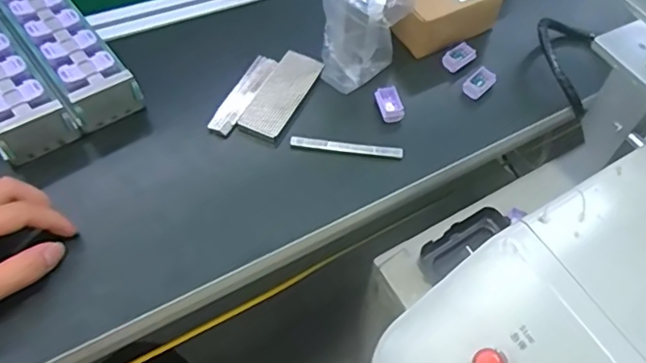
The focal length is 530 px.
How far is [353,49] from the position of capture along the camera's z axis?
1.813ft

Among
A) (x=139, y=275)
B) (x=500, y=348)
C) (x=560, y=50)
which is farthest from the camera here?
(x=560, y=50)

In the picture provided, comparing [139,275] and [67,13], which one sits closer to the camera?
[139,275]

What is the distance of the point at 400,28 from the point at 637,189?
283 mm

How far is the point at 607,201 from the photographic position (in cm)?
44.2

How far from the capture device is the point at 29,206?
0.42m

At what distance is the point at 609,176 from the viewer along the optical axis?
0.45 m

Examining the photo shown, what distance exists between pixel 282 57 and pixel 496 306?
1.078 feet

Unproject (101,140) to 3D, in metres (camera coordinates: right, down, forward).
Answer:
(-0.195, -0.038, 0.513)

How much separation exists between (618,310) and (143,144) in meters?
0.42

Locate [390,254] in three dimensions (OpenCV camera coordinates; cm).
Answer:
(7.4, 7.7, 57.1)

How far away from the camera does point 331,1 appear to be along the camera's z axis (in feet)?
1.71

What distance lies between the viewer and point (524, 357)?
1.279 feet

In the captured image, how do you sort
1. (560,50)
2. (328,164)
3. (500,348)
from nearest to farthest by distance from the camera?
(500,348)
(328,164)
(560,50)

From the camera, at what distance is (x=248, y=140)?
0.52 m

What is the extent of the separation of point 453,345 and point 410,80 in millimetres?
287

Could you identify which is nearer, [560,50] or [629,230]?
[629,230]

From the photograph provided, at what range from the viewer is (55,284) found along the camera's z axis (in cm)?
43.8

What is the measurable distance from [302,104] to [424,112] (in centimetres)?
13.2

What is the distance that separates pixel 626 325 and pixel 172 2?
0.55 meters

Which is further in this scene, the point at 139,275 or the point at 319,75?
the point at 319,75

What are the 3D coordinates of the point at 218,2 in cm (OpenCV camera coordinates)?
(-11.7, -20.4, 62.0)

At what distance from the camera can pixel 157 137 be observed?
0.51 metres
